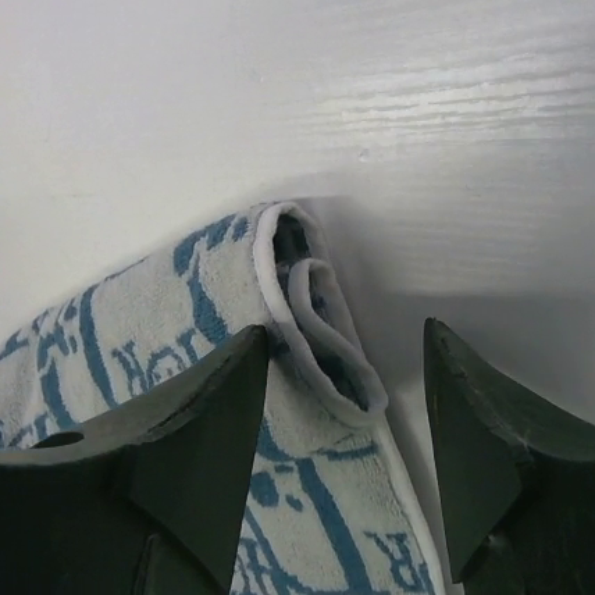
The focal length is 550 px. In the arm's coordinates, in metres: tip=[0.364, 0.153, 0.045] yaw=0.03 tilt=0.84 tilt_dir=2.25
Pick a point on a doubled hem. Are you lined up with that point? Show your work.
Doubled hem: pixel (330, 346)
Spot straight below the gripper: (350, 333)
Offset right in the image ≈ -0.004 m
Offset up in the image ≈ -0.003 m
Image right, in the arm's axes = (cos(yaw), sin(yaw)) = (cos(0.03), sin(0.03)) = (1.000, 0.030)
Image up, in the arm's axes = (-sin(yaw), cos(yaw)) = (-0.030, 1.000)
Move = offset right · image right + offset up · image up = -0.004 · (1.000, 0.030) + (-0.003) · (-0.030, 1.000) = (-0.004, -0.003) m
New position = tip + move = (0.364, 0.153) + (-0.004, -0.003) = (0.360, 0.150) m
Distance to move = √((-0.004)² + (-0.003)²) = 0.005 m
Lined up (within 0.02 m)? 0.005 < 0.02, so yes
